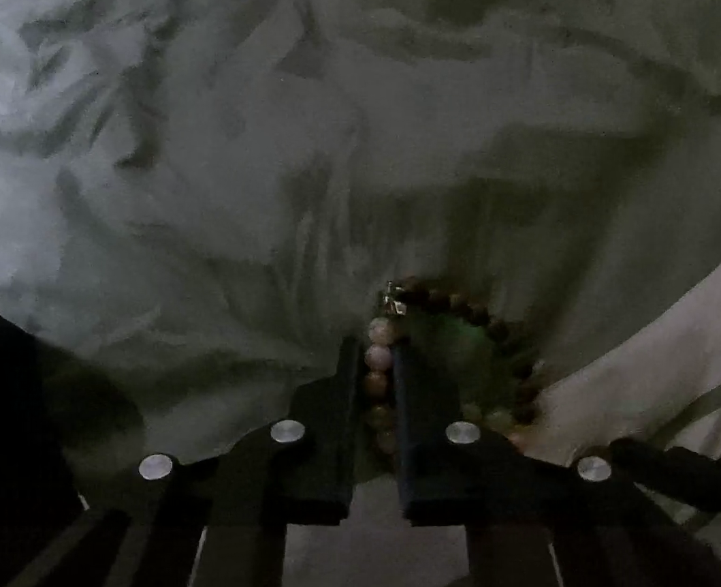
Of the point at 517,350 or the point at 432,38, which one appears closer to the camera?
the point at 517,350

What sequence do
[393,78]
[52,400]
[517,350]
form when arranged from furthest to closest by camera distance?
[393,78] → [517,350] → [52,400]

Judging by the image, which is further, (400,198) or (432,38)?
(432,38)

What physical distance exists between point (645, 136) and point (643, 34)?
0.379 feet

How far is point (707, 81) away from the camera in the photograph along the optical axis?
18.5 cm

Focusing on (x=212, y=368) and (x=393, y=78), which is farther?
(x=393, y=78)

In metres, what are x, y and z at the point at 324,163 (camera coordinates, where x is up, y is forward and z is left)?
(0.046, 0.145, 0.013)

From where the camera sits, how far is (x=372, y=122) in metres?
0.16

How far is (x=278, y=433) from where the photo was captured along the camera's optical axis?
81mm

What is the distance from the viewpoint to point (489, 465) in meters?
0.07

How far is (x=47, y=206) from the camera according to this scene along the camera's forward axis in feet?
0.39

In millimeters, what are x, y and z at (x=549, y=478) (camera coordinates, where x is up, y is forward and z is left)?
(-37, 70, -36)

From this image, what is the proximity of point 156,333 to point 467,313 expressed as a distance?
0.10 m

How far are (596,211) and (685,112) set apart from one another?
121 millimetres

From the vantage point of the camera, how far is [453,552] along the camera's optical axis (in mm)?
110

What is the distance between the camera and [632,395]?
131 millimetres

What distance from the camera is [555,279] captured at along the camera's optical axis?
14.4 centimetres

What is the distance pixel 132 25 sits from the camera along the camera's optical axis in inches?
6.19

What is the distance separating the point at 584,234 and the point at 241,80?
0.16 metres

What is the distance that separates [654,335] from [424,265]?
98 millimetres

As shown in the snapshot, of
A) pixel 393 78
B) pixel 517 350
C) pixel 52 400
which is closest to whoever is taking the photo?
pixel 52 400

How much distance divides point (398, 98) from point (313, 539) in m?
0.17

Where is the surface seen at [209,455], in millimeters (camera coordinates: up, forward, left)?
(-45, 104, 41)
